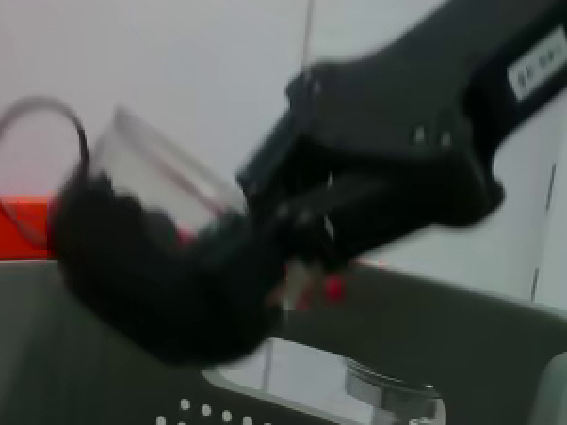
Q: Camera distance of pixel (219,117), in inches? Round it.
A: 23in
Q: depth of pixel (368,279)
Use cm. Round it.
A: 43cm
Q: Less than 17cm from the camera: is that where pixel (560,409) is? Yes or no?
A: no
